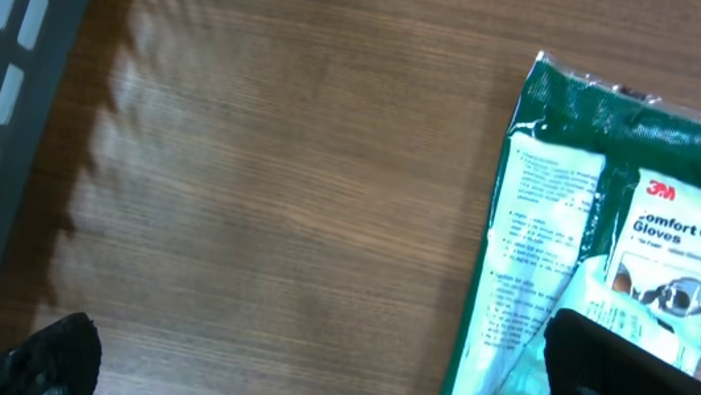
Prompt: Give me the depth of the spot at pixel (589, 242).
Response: 24.1cm

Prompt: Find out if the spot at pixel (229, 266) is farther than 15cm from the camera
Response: yes

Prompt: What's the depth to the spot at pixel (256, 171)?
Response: 23.9cm

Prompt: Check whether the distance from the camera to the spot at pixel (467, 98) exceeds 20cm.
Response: yes

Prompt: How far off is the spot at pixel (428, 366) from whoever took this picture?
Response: 24.3cm

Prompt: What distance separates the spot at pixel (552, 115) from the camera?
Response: 24.5cm

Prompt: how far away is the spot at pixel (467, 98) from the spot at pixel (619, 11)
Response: 11.1cm

